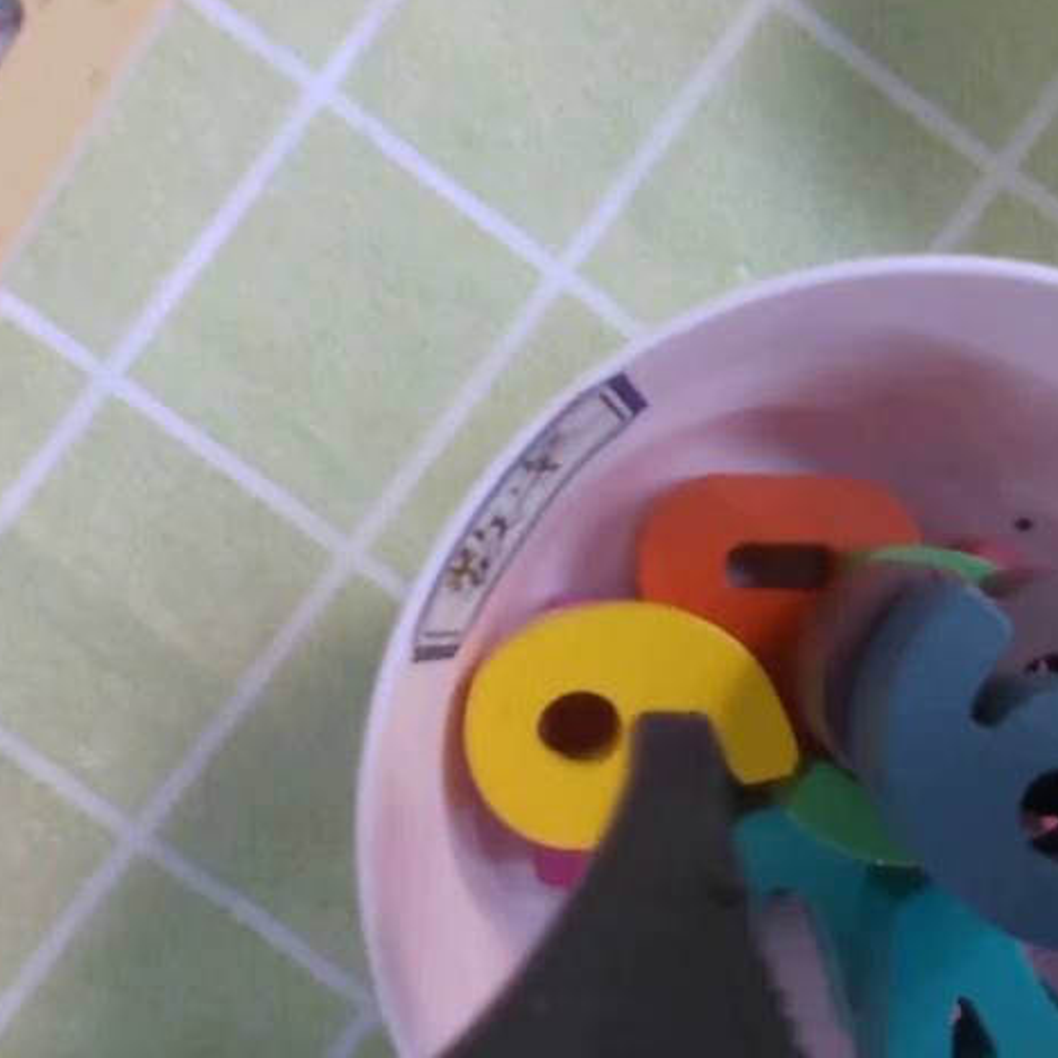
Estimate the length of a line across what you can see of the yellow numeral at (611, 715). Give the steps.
Real span ≈ 3.7 cm
Endpoints: (471, 767), (758, 662)
Span in the image = √((758 − 471)² + (767 − 662)²) = 306 px
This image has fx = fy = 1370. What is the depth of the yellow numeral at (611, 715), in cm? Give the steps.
Depth = focal length × real span / span in the image = 1370 × 3.7 / 306 = 16.6 cm
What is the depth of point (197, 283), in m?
0.19
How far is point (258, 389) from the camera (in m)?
0.19
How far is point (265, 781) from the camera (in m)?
0.19
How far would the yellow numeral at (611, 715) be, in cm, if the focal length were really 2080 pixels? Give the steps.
Depth = focal length × real span / span in the image = 2080 × 3.7 / 306 = 25.2 cm
